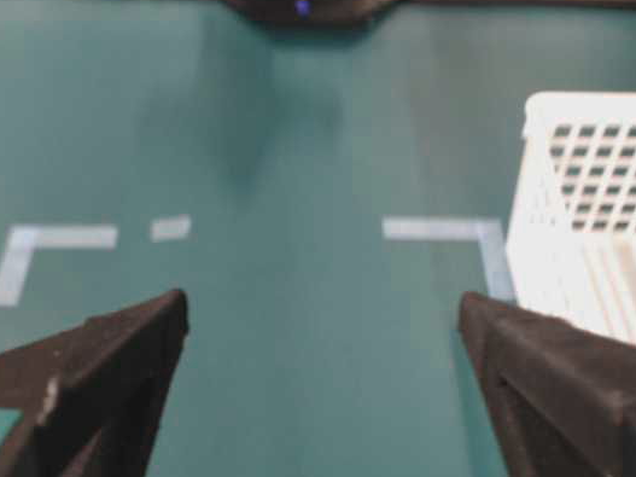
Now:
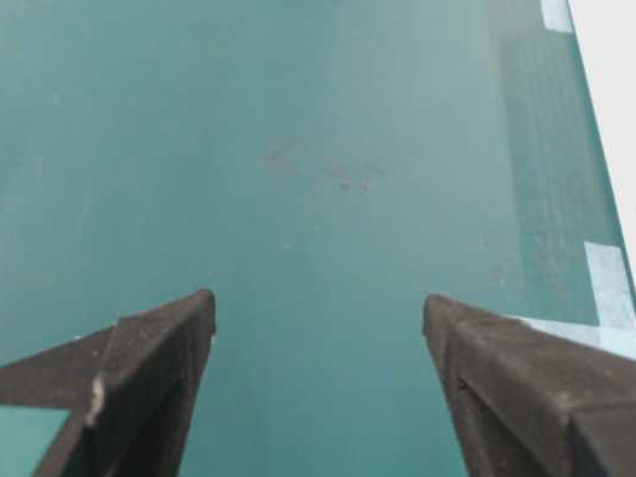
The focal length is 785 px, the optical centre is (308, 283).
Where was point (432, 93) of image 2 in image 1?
[395, 408]
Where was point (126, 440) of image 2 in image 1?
on the gripper
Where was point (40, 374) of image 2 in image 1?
on the gripper
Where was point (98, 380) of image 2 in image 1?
on the gripper
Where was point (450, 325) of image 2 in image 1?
on the gripper
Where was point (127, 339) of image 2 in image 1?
on the gripper
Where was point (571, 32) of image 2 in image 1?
[514, 297]
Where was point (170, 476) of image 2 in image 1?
on the gripper
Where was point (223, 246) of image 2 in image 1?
out of view
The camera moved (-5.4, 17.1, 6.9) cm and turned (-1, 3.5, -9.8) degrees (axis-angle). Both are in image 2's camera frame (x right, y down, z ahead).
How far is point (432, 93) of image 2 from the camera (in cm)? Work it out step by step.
Same point in image 1: (395, 408)
Lens distortion: small
Without the rotation = (395, 408) rotated by (1, -3.5, 9.8) degrees = (326, 402)
Disparity in y = 402 − 93 = 309 px
Pixels from centre = 402 − 283 = 119 px
Depth = (focal length × move down − pixels from centre × move ahead) / disparity = (785 × 17.1 − 119 × 6.9) / 309 = (13423.5 − 821.1) / 309 = 12602.4 / 309 = 40.8 cm
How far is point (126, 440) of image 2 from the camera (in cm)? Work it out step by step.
Same point in image 1: it moves with the camera, so can't triangulate
Depth ≈ 10.1 cm
